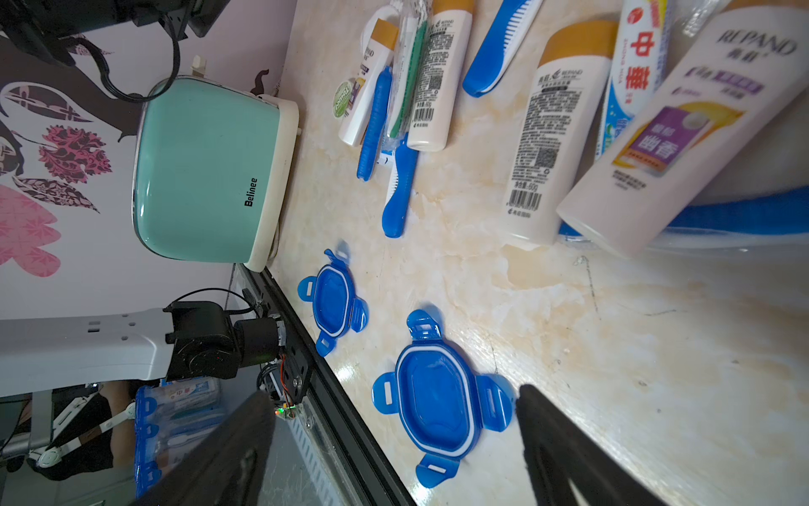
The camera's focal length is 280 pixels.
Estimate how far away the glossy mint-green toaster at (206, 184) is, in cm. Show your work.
Physical span ~ 24.3 cm
Edge pixels: (192, 260), (226, 87)
Span in pixels = sqrt((226 - 192)**2 + (260 - 87)**2) = 176 px
Depth = focal length * physical span / span in pixels = 280 * 24.3 / 176 = 38.7 cm
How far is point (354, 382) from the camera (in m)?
0.322
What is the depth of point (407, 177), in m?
0.275
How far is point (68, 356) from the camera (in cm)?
27.2
